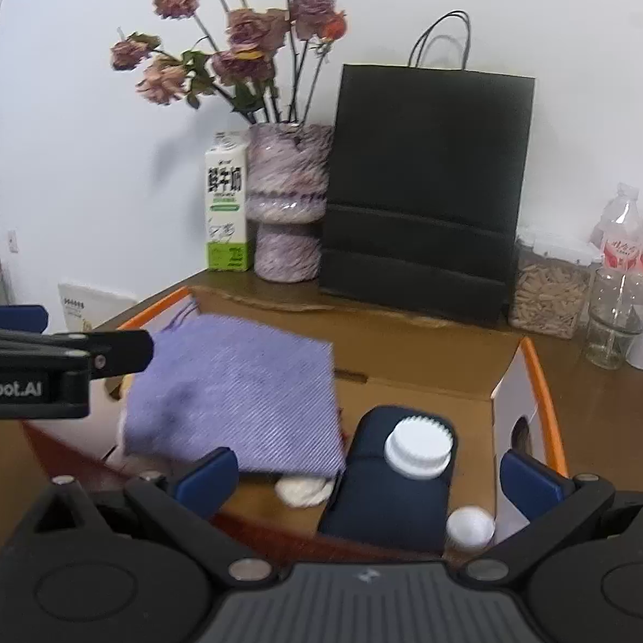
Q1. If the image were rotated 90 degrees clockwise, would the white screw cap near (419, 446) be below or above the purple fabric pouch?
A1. Below

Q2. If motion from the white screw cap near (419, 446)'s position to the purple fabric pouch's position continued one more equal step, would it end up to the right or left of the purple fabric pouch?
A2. Left

